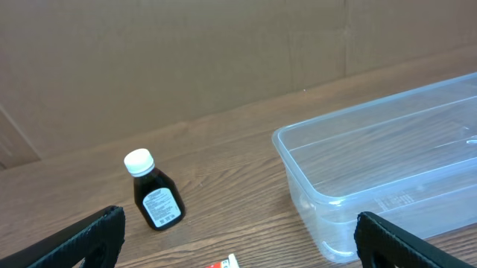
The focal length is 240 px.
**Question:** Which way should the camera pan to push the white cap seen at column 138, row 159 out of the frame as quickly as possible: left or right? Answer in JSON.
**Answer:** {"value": "right"}

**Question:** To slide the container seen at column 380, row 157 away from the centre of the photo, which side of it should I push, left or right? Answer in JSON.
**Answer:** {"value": "left"}

